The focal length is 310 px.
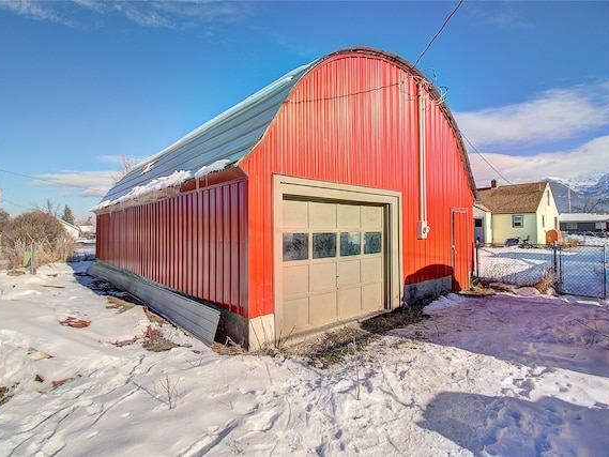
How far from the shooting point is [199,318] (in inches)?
226

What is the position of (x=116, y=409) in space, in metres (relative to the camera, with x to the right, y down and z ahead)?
(-1.91, 1.83, 3.11)

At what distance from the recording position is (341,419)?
314 cm

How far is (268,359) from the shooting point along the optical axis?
4.55m

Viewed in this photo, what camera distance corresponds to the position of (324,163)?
616 cm

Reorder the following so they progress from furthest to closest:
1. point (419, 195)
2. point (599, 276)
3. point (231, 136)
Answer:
point (599, 276) > point (419, 195) > point (231, 136)

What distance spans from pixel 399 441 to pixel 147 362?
11.2ft

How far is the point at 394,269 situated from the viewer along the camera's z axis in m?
7.75

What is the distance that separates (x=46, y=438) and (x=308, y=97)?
5.91m

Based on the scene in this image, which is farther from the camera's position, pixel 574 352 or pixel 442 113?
pixel 442 113

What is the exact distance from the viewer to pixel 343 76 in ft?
21.7

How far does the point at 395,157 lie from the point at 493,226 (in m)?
28.6

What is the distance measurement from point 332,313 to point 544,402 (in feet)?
11.9

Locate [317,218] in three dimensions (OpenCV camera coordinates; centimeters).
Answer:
(25, -20, 620)

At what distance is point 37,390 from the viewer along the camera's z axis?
360 cm

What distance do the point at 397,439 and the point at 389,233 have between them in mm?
5330

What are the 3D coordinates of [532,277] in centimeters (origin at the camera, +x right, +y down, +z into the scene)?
(809, 174, 1130)

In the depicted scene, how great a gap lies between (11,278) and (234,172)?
40.4 feet

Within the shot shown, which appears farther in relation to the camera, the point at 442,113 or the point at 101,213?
the point at 101,213

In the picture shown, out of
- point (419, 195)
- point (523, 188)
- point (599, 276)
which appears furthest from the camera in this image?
point (523, 188)

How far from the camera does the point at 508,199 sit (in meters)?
32.2

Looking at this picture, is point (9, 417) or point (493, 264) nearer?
point (9, 417)

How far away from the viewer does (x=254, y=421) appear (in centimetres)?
302
